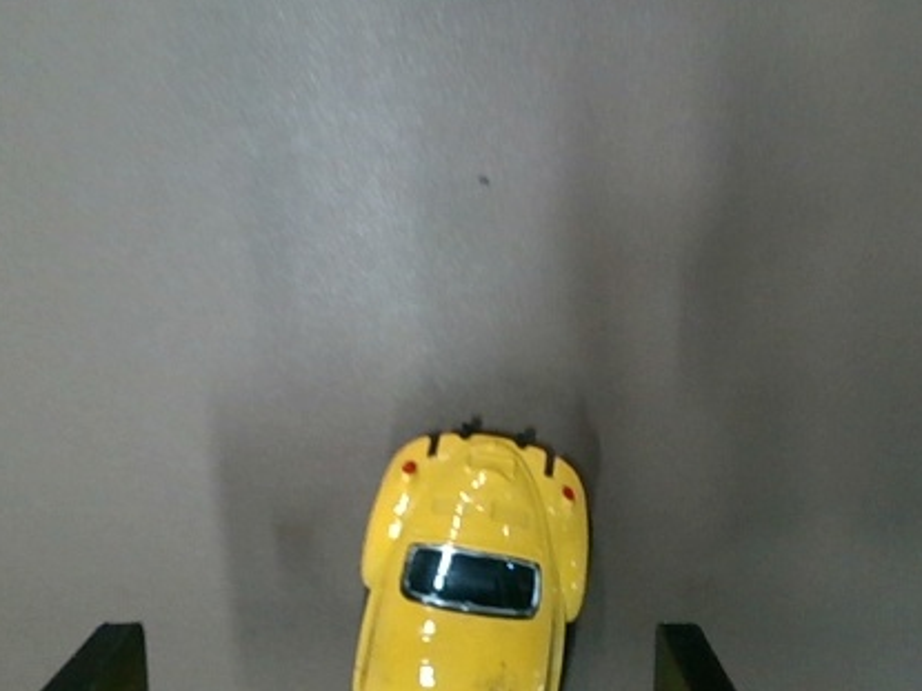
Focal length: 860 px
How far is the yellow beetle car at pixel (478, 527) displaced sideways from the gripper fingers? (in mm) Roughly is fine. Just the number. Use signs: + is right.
14
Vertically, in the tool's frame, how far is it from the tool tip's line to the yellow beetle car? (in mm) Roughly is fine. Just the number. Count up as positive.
22
